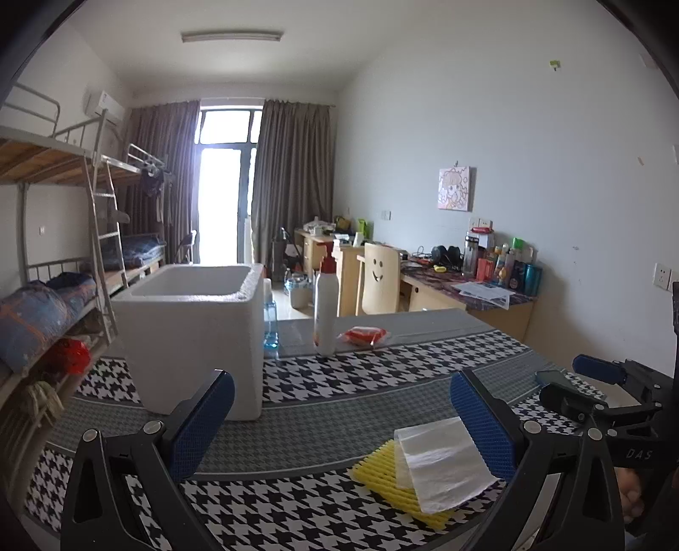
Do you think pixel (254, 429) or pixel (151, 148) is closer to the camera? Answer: Pixel (254, 429).
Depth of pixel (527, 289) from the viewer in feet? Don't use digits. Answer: Three feet.
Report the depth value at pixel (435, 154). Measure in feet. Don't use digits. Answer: Five feet.
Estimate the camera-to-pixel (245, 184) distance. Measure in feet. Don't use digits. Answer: Eleven feet.
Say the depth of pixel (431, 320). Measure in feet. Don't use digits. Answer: Two feet.
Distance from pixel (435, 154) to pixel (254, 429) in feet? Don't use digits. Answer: Seven feet.
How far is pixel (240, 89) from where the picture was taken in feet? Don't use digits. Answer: Nine feet.
